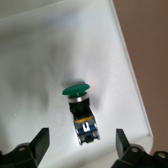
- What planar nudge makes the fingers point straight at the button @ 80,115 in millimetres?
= 7 left, then 9 up
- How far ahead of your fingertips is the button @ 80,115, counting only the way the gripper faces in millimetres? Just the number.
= 43
